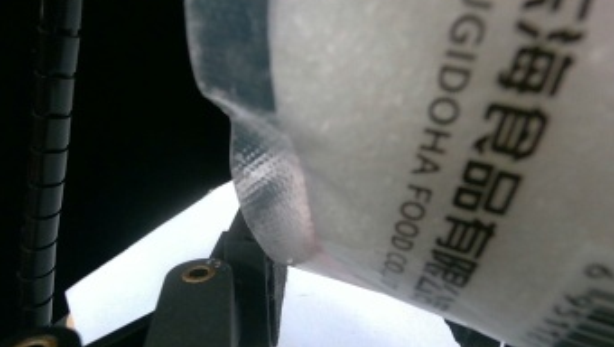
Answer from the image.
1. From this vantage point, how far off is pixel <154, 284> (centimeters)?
34.5
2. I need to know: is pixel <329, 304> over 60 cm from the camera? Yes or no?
no
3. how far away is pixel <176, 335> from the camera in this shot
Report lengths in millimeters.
60
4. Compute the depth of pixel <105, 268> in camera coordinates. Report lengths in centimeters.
38.2
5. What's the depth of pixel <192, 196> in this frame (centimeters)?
43.6
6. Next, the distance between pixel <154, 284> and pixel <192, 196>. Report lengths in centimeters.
11.7
